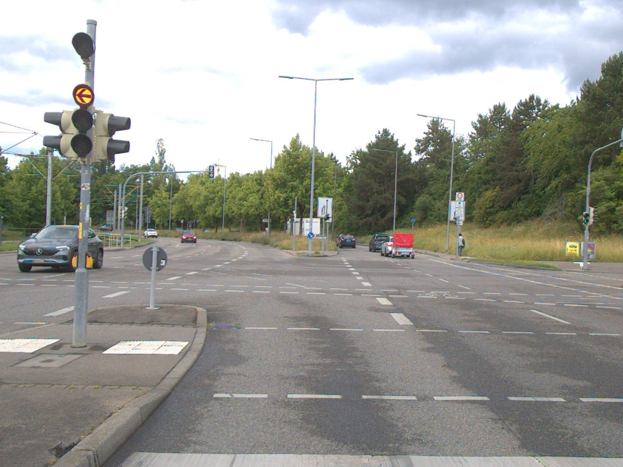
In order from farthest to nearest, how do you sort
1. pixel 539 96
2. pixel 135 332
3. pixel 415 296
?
pixel 539 96 → pixel 415 296 → pixel 135 332

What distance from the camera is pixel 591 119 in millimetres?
54911

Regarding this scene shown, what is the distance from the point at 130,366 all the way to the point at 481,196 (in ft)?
237

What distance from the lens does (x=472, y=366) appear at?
24.0 ft

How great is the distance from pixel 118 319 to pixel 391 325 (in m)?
4.41

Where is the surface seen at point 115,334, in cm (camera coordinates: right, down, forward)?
(-274, 136, 913)

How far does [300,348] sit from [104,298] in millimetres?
7112

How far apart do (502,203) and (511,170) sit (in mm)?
3736

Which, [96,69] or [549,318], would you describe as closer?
[96,69]

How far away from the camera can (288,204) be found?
61897mm

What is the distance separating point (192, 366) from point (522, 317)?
6.96 metres

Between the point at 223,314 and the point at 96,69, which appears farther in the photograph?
the point at 223,314

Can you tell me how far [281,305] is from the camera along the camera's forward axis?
13.2m

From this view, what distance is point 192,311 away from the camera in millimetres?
11079

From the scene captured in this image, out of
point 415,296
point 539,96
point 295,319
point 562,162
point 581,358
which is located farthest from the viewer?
point 539,96

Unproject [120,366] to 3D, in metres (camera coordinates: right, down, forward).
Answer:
(-2.07, 1.38, 7.06)

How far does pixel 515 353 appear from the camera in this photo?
26.8 ft

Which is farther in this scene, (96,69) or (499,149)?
(499,149)

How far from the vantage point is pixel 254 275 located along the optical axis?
76.9 feet

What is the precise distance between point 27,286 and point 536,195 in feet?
193

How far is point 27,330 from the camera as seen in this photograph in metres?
9.50

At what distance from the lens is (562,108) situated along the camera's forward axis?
68.7 metres

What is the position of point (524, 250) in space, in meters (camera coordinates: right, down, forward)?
(13.51, 1.04, 40.07)
